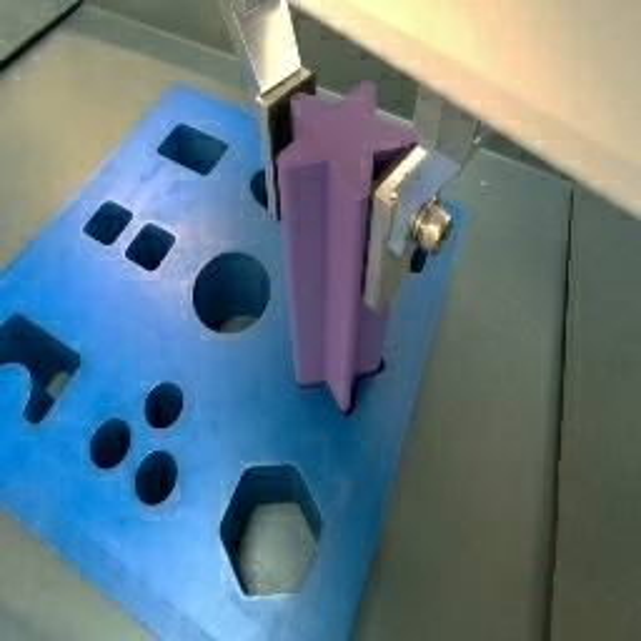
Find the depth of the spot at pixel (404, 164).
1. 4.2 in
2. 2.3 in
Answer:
1.
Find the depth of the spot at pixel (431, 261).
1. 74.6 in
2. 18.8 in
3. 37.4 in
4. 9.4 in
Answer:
4.
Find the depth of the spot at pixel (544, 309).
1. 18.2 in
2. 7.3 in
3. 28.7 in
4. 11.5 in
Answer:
4.
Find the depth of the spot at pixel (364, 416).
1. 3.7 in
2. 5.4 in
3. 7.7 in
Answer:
3.
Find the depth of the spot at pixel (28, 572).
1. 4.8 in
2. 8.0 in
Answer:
2.
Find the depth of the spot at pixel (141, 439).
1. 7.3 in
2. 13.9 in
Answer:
1.
